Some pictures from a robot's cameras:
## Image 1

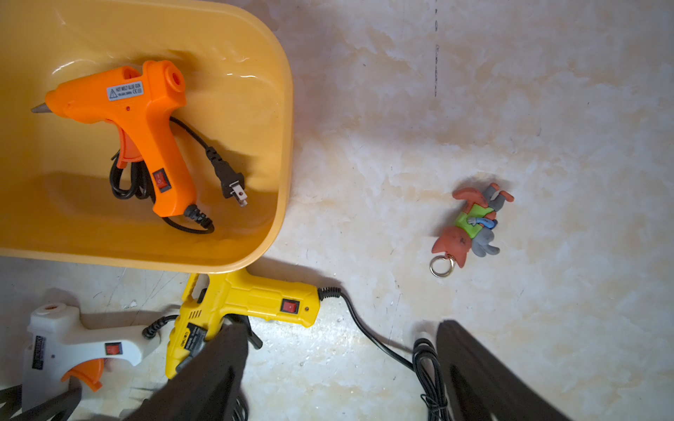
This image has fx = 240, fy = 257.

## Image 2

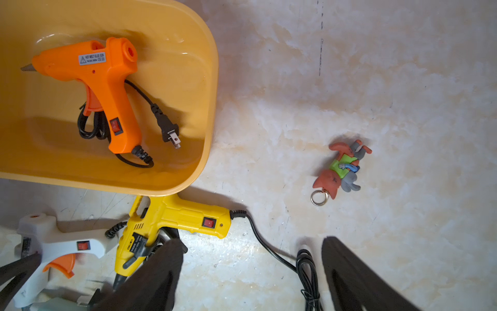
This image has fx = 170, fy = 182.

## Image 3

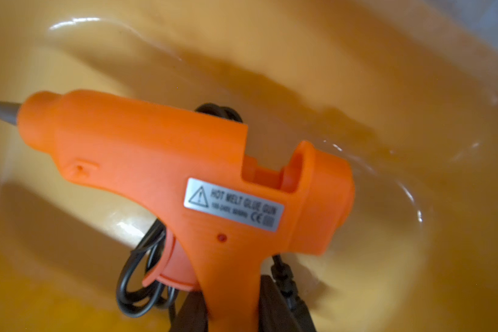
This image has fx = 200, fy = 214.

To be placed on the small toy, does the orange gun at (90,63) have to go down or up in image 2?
down
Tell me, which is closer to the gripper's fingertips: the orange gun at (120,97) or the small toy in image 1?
the small toy
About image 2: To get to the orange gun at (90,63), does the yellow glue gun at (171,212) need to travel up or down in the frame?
up
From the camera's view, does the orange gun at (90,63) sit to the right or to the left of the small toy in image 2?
left
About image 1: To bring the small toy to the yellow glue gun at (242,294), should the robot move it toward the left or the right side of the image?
left
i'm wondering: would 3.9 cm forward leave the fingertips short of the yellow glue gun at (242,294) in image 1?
yes
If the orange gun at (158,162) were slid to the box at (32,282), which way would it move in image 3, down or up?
down
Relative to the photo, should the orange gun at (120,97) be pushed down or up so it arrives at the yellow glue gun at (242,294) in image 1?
down
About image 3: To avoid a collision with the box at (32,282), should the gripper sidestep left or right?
right
